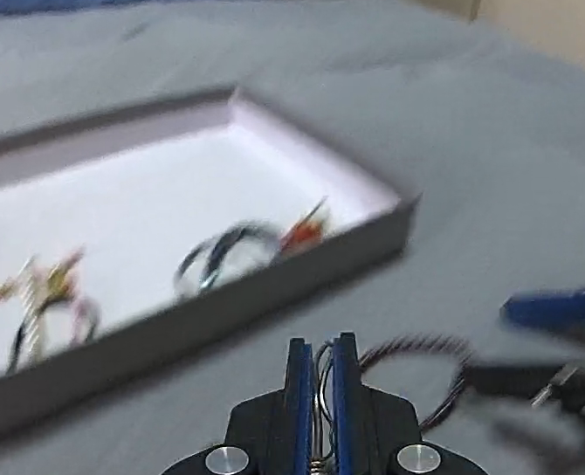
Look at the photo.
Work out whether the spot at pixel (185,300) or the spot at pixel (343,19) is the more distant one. The spot at pixel (343,19) is the farther one.
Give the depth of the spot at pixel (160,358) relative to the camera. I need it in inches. Approximately 8.9 inches.
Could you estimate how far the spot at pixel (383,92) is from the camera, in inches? That's 22.1 inches.
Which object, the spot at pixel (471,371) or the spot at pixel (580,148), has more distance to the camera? My answer is the spot at pixel (580,148).
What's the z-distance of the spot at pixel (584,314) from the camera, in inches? Around 10.0 inches.
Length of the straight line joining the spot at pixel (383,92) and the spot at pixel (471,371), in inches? About 15.8 inches apart.
